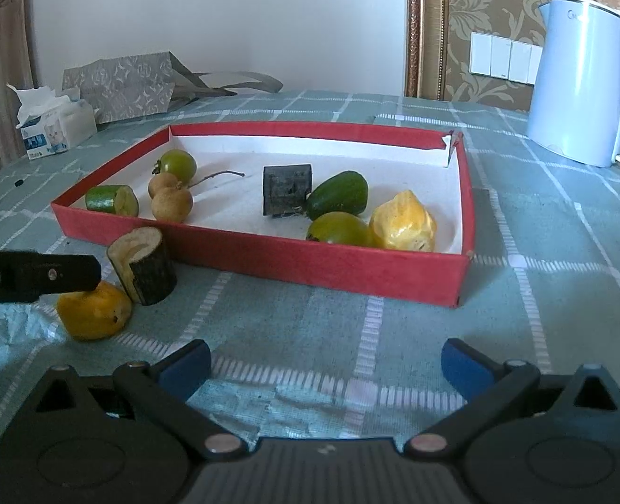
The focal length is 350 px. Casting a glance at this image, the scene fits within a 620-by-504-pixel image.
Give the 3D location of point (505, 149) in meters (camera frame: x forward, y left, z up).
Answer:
(0.373, -0.241, 0.128)

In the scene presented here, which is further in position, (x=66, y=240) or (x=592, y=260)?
(x=66, y=240)

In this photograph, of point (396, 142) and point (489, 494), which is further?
point (396, 142)

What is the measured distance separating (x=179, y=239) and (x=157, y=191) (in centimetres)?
9.4

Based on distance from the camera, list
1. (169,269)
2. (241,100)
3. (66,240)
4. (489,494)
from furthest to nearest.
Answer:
(241,100)
(66,240)
(169,269)
(489,494)

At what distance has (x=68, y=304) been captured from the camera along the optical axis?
0.512 feet

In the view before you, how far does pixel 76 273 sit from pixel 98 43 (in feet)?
3.480

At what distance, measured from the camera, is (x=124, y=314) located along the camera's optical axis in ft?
0.570

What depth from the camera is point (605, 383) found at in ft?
0.194

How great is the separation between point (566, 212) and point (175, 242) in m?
0.316

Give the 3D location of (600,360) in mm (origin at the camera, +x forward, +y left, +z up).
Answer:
(132, -154, -58)

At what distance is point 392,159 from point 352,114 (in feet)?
0.638

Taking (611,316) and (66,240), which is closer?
(611,316)

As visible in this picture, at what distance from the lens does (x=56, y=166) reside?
42.6 centimetres

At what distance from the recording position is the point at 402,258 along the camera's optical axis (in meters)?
0.160

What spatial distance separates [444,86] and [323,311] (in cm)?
64.3

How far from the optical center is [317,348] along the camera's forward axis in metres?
0.162

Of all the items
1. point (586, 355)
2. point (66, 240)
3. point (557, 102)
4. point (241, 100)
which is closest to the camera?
point (586, 355)

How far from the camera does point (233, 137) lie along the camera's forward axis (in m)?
0.361

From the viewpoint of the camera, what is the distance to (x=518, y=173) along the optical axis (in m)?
0.317

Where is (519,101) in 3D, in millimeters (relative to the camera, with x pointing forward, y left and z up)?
(601, -442, 325)

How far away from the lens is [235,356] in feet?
0.522

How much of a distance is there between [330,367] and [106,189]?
0.720 ft
